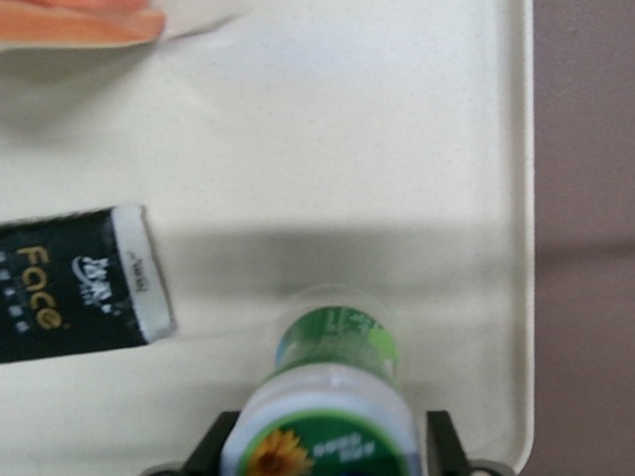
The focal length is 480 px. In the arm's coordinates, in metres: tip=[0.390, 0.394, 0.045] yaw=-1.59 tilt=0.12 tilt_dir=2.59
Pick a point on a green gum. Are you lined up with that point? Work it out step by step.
Green gum: at (323, 474)
Going straight down, the gripper lands at: (338, 427)
Error right in the picture ~ 0.000 m
Error up in the picture ~ 0.008 m, after correcting for the viewing angle (in raw pixels, the point is below the landing spot)
Picture right, in the arm's axes = (cos(yaw), sin(yaw)) = (cos(-1.59), sin(-1.59)) = (-0.019, -1.000)
Picture up, in the arm's axes = (-sin(yaw), cos(yaw)) = (1.000, -0.019)
Move = error right * picture right + error up * picture up = 0.000 * (-0.019, -1.000) + 0.008 * (1.000, -0.019) = (0.008, 0.000) m
Goal = tip + move = (0.390, 0.394) + (0.008, 0.000) = (0.398, 0.394) m
Length of the move = sqrt(0.008**2 + 0.000**2) = 0.008 m
Lined up (within 0.02 m)? 0.008 < 0.02, so yes
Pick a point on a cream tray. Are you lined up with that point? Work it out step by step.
Cream tray: at (375, 153)
Going straight down, the gripper lands at: (338, 427)
Error right in the picture ~ 0.010 m
Error up in the picture ~ 0.087 m
Picture right, in the arm's axes = (cos(yaw), sin(yaw)) = (cos(-1.59), sin(-1.59)) = (-0.019, -1.000)
Picture up, in the arm's axes = (-sin(yaw), cos(yaw)) = (1.000, -0.019)
Move = error right * picture right + error up * picture up = 0.010 * (-0.019, -1.000) + 0.087 * (1.000, -0.019) = (0.087, -0.012) m
Goal = tip + move = (0.390, 0.394) + (0.087, -0.012) = (0.477, 0.382) m
Length of the move = sqrt(0.087**2 + (-0.012)**2) = 0.088 m
Lined up (within 0.02 m)? 0.088 >= 0.02, so no
